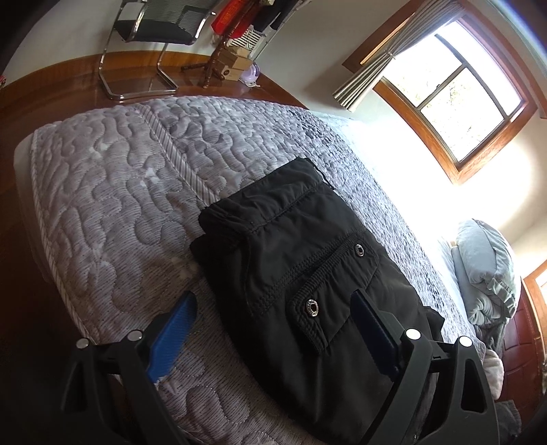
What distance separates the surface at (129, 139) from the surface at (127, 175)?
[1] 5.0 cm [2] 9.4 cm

[1] 5.0 cm

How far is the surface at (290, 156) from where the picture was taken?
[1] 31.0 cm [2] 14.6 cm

[1] 31.0 cm

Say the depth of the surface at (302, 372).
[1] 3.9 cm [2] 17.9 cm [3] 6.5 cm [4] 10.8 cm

[4] 10.8 cm

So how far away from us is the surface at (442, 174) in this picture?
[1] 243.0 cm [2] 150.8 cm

[2] 150.8 cm

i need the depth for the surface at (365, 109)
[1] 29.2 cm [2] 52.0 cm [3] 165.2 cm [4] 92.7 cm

[3] 165.2 cm

